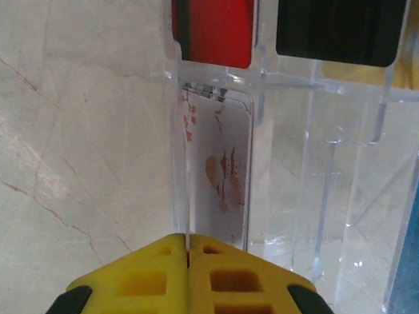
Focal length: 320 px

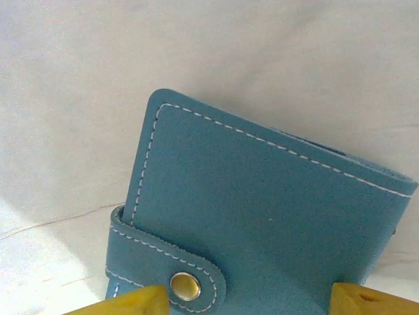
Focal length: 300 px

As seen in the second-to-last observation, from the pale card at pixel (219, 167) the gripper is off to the left.
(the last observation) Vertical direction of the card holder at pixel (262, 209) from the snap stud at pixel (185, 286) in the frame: up
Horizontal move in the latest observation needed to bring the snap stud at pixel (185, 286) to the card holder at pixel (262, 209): right.
